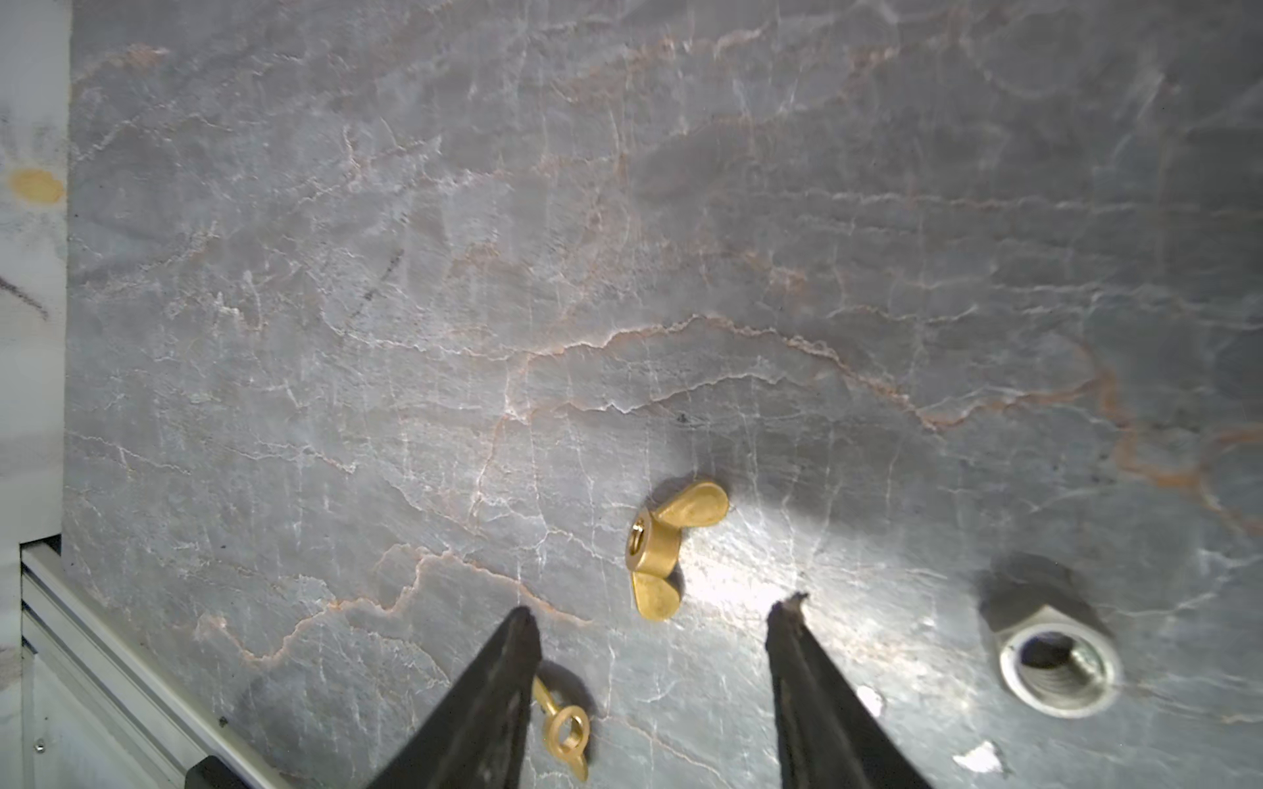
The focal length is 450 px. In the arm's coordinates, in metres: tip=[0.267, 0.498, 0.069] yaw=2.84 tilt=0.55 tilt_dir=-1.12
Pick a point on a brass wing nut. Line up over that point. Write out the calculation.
Brass wing nut: pixel (699, 507)
Spot straight below the gripper: (707, 533)
Gap right in the image ≈ 0.000 m
Gap up in the image ≈ 0.010 m
Image right, in the arm's axes = (cos(yaw), sin(yaw)) = (cos(2.84), sin(2.84)) = (-0.955, 0.297)
Image up, in the arm's axes = (-sin(yaw), cos(yaw)) = (-0.297, -0.955)
Move = gap right · image right + gap up · image up = 0.000 · (-0.955, 0.297) + 0.010 · (-0.297, -0.955) = (-0.003, -0.010) m
New position = tip + move = (0.267, 0.498) + (-0.003, -0.010) = (0.264, 0.488) m
Length of the move = √((-0.003)² + (-0.010)²) = 0.010 m
Already lined up (within 0.02 m)? 0.010 < 0.02, so yes
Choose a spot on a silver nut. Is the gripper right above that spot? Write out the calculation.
Silver nut: pixel (1059, 655)
Spot straight below the gripper: (707, 533)
Gap right in the image ≈ 0.092 m
Gap up in the image ≈ -0.019 m
Image right, in the arm's axes = (cos(yaw), sin(yaw)) = (cos(2.84), sin(2.84)) = (-0.955, 0.297)
Image up, in the arm's axes = (-sin(yaw), cos(yaw)) = (-0.297, -0.955)
Move = gap right · image right + gap up · image up = 0.092 · (-0.955, 0.297) + (-0.019) · (-0.297, -0.955) = (-0.082, 0.045) m
New position = tip + move = (0.267, 0.498) + (-0.082, 0.045) = (0.185, 0.543) m
Length of the move = √((-0.082)² + 0.045²) = 0.094 m
Lined up (within 0.02 m)? 0.094 ≥ 0.02, so no
